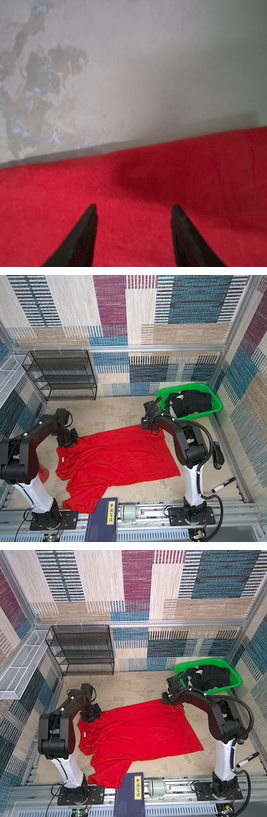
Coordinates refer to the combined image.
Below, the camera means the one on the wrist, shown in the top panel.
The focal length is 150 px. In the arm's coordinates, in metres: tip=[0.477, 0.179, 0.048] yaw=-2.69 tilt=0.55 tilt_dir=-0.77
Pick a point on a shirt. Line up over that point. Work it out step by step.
Shirt: pixel (131, 185)
Going straight down, the gripper lands at: (138, 202)
Offset right in the image ≈ -0.006 m
Offset up in the image ≈ 0.013 m
Image right, in the arm's axes = (cos(yaw), sin(yaw)) = (cos(-2.69), sin(-2.69)) = (-0.900, -0.436)
Image up, in the arm's axes = (-sin(yaw), cos(yaw)) = (0.436, -0.900)
Move = offset right * image right + offset up * image up = -0.006 * (-0.900, -0.436) + 0.013 * (0.436, -0.900) = (0.011, -0.009) m
Target = tip + move = (0.477, 0.179) + (0.011, -0.009) = (0.488, 0.170) m
Distance to move = sqrt(0.011^2 + (-0.009)^2) = 0.014 m
Lined up before the move (within 0.02 m)? 0.014 < 0.02, so yes
